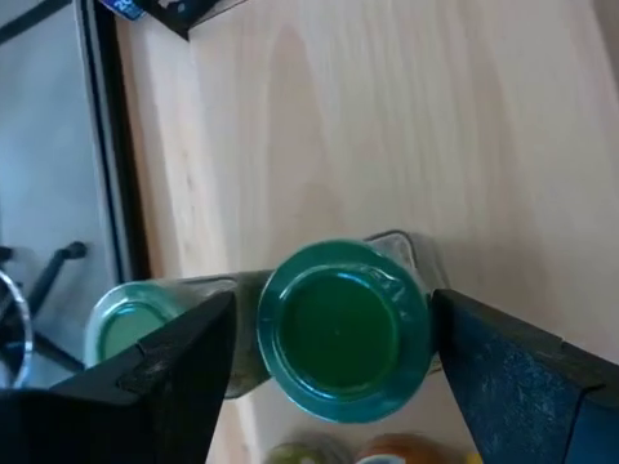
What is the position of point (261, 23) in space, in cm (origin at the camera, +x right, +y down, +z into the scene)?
(-2.7, -11.8, 23.5)

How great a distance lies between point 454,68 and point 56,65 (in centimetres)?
174.0

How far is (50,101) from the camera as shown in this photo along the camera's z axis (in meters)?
1.512

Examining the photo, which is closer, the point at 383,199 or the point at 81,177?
the point at 383,199

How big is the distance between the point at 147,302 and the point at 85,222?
1.489 meters

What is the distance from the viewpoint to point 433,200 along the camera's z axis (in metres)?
0.196

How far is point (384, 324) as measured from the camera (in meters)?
0.097

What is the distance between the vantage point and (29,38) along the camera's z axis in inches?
62.01

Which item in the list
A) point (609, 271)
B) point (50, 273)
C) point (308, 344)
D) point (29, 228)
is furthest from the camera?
point (29, 228)

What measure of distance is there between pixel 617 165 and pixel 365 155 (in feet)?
0.343

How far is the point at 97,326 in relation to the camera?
12.3 centimetres

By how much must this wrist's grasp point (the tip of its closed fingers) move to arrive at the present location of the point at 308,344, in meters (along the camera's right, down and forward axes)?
(-0.008, 0.008, -0.007)

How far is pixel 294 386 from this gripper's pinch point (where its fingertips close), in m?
0.022

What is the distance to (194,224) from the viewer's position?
298 mm

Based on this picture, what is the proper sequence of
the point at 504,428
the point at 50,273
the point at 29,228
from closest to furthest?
the point at 504,428 → the point at 50,273 → the point at 29,228

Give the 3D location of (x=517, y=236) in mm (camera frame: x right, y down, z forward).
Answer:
(90, 2, 183)

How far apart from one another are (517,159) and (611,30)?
0.311 ft

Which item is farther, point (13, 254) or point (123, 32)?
point (13, 254)

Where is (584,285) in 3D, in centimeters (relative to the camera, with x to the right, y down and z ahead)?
(11.3, 2.2, 17.3)

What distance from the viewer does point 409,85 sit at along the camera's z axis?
0.665 ft

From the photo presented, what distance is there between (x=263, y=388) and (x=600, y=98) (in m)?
0.208

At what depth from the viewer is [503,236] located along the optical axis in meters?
0.185

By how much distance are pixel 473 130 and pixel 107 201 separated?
260mm

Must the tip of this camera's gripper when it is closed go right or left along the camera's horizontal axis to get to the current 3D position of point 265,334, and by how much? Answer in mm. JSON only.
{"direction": "left", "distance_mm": 19}

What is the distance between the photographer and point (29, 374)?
4.170 feet

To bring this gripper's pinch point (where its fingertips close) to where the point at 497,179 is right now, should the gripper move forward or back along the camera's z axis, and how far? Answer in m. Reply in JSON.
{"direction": "forward", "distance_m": 0.077}

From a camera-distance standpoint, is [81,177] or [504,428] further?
[81,177]
